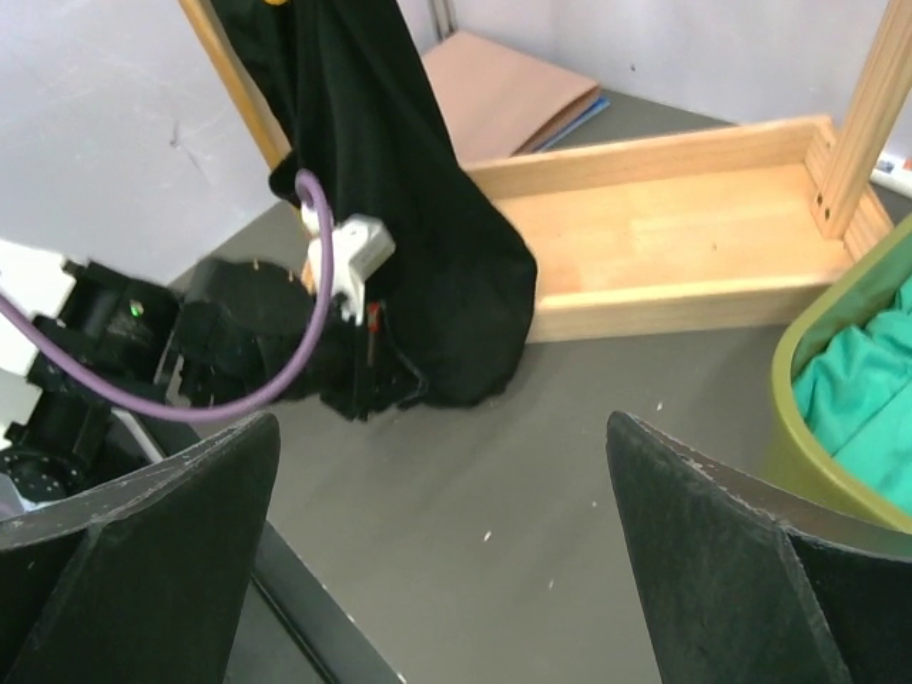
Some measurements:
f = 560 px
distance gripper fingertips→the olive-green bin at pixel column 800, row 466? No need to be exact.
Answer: About 9 inches
